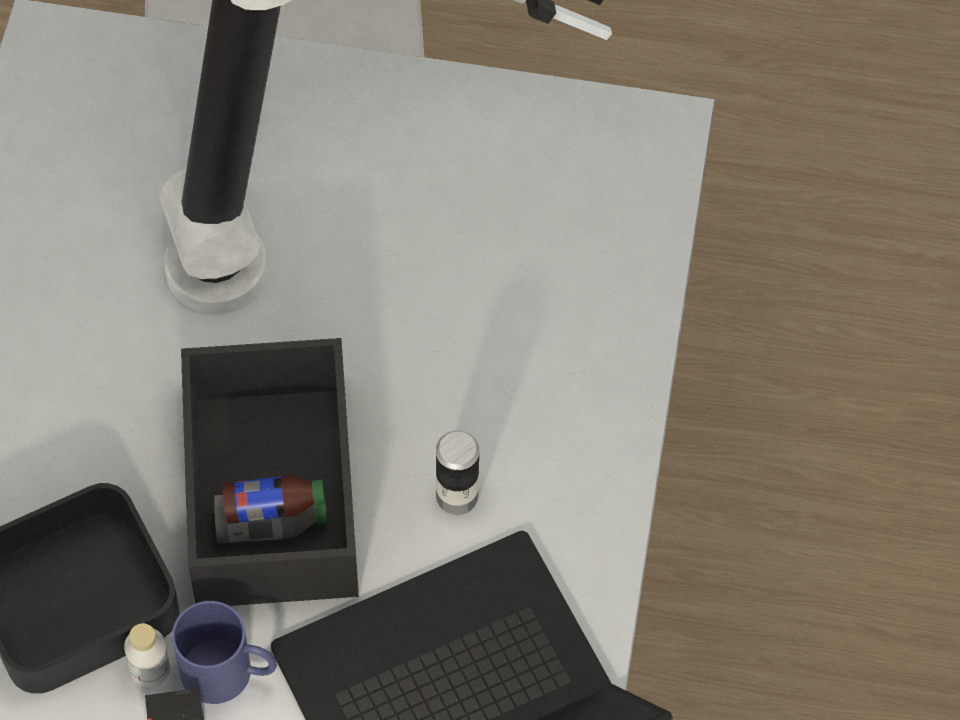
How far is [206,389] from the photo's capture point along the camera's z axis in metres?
3.411

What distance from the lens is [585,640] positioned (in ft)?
10.715

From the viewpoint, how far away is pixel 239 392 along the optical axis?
3.425m

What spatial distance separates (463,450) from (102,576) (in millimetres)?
476

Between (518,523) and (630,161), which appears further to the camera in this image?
(630,161)

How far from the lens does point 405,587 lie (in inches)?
129.82

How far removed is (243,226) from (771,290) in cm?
143.5

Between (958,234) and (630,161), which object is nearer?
(630,161)

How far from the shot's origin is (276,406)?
135.03 inches

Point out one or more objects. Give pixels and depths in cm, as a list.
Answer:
- can (457, 472): 325.4 cm
- bottle (270, 498): 324.1 cm

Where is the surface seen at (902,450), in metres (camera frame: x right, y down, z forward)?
(0.697, 0.149, 4.423)

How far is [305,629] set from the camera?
3.268 meters

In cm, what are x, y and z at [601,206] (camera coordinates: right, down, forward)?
(16.3, -20.5, 358.9)

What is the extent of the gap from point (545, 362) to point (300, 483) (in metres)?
0.401

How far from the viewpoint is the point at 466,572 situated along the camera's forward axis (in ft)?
10.855

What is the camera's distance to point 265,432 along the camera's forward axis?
3.411 metres

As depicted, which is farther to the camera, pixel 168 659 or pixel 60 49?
pixel 60 49

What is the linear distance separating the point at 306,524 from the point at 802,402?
138.6 cm
